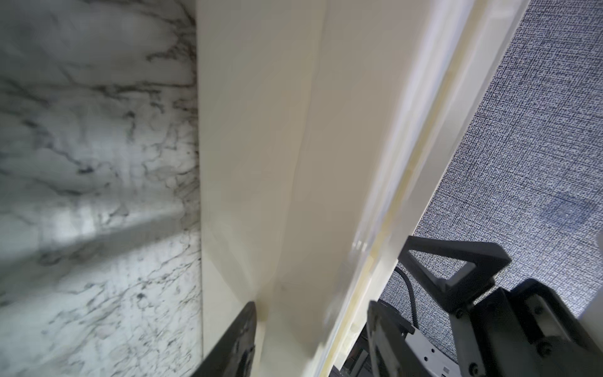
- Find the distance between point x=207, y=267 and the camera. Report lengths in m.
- 0.110 m.
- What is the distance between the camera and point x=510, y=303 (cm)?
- 14.8 cm.
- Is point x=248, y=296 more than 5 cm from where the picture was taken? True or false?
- True.
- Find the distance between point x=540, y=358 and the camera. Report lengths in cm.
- 11.7 cm.
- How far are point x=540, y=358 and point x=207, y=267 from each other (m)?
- 0.189 m.
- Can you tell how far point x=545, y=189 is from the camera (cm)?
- 46.2 cm.
